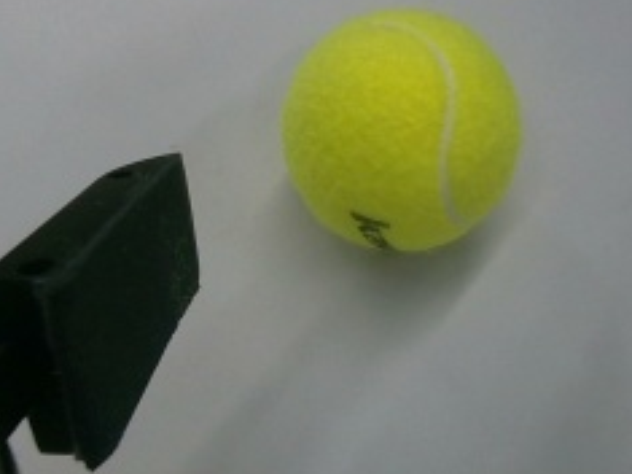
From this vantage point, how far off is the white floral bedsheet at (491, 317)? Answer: I don't see a white floral bedsheet.
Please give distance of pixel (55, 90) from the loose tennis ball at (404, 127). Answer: 0.131 metres
